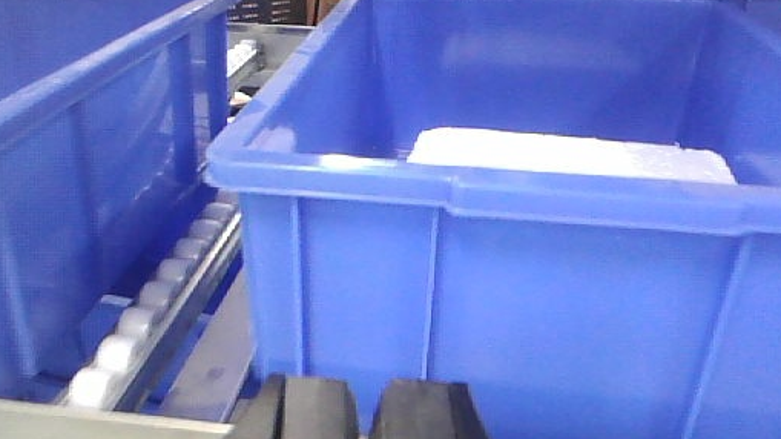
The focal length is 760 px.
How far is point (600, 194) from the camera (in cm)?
32.6
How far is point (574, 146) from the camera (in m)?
0.63
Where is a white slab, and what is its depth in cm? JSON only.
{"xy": [568, 157], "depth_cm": 60.9}
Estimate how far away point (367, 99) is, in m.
0.75
